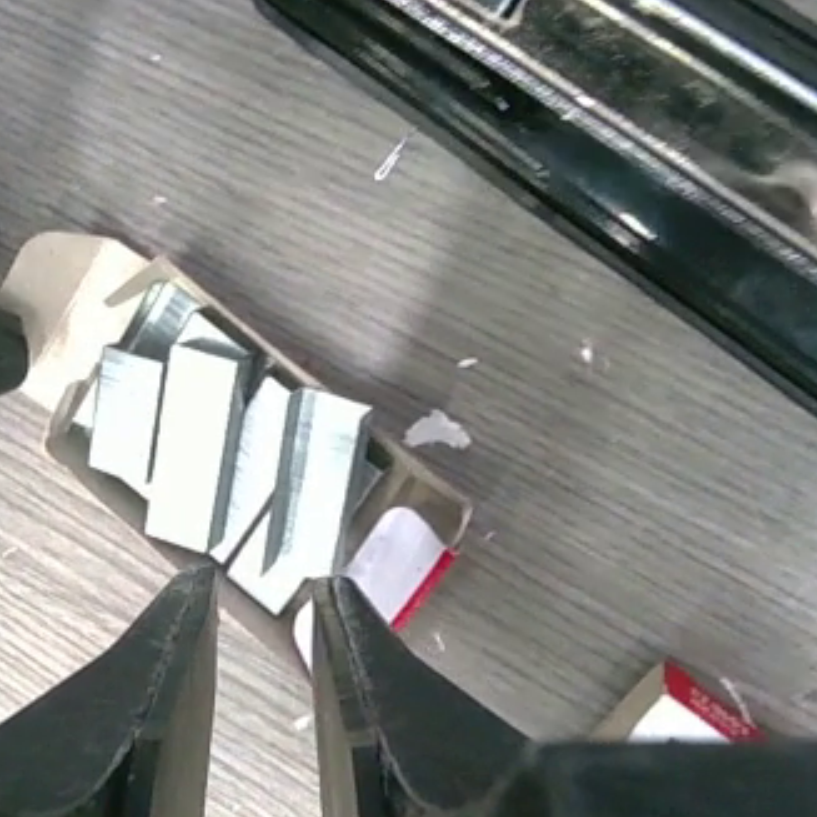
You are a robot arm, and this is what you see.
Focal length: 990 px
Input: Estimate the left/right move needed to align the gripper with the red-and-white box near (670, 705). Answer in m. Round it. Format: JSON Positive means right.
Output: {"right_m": 0.06}
